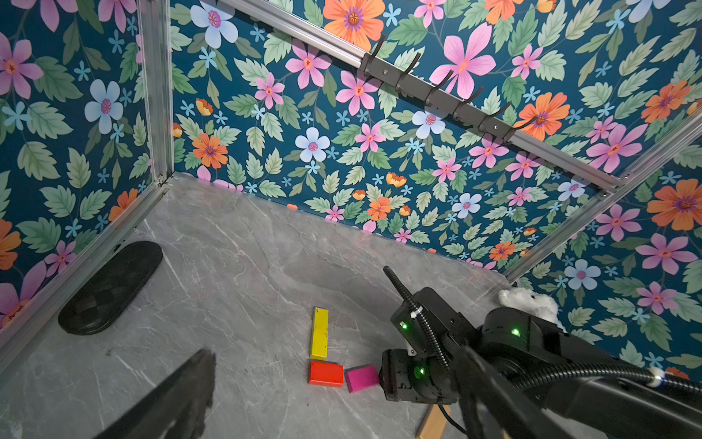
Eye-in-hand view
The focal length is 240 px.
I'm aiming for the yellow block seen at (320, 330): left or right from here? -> left
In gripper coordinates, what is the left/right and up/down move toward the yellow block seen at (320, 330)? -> left 3.6 centimetres, down 29.8 centimetres
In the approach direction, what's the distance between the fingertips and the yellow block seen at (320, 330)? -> 26.8 centimetres
